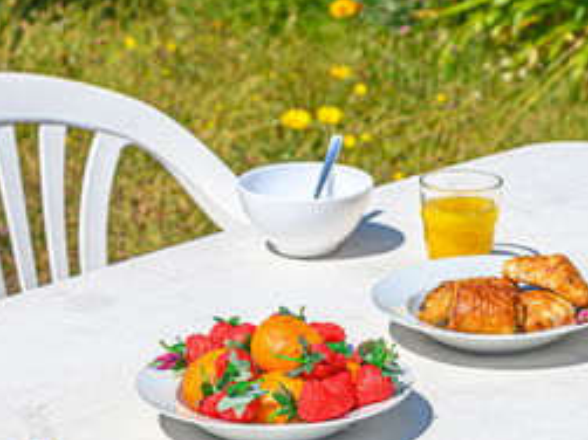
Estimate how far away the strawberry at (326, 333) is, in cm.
153.1
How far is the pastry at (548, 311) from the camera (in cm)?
164.6
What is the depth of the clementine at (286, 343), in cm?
145.6
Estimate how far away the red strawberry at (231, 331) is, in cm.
151.0
